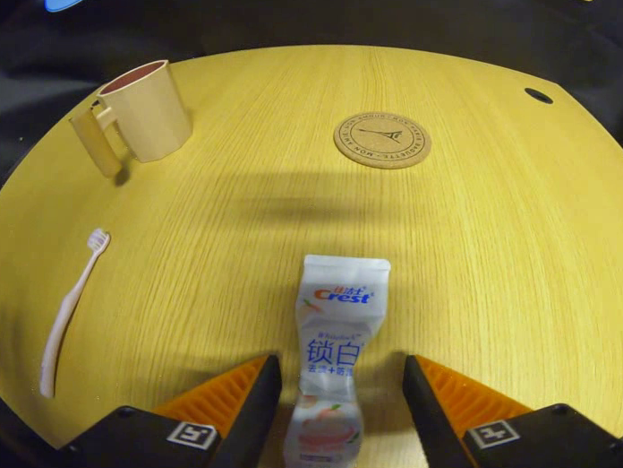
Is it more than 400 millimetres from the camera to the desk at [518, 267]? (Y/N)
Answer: N
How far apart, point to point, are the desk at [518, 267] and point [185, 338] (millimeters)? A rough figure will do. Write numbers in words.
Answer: two hundred thirty-six millimetres
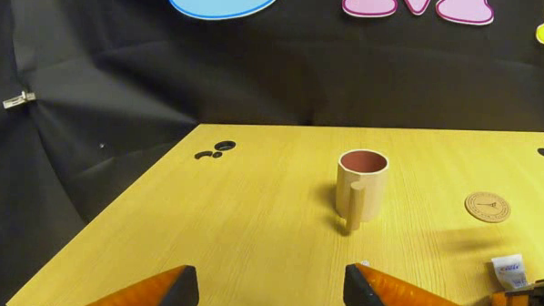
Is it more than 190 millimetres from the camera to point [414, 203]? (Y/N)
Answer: Y
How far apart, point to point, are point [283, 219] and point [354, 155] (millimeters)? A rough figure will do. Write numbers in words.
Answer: one hundred sixty-one millimetres
